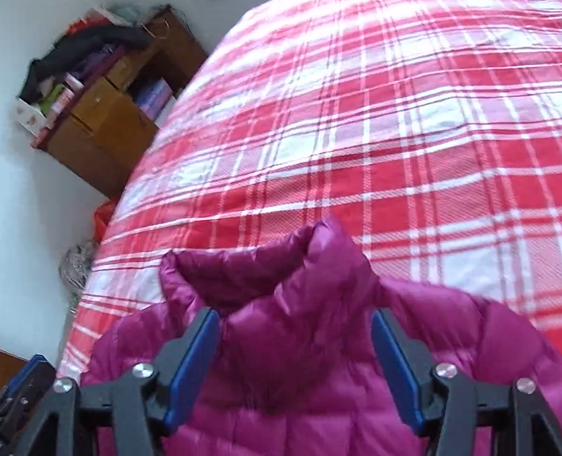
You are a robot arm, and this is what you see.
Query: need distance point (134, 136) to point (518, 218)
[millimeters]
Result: 1631 millimetres
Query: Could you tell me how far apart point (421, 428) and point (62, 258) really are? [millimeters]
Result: 2002 millimetres
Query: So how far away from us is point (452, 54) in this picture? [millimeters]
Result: 279 millimetres
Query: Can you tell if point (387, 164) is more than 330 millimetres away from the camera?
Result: no
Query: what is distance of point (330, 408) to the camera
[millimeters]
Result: 156 millimetres
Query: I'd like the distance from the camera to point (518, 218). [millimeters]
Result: 165 millimetres
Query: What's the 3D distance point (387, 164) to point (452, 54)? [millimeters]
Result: 206 millimetres
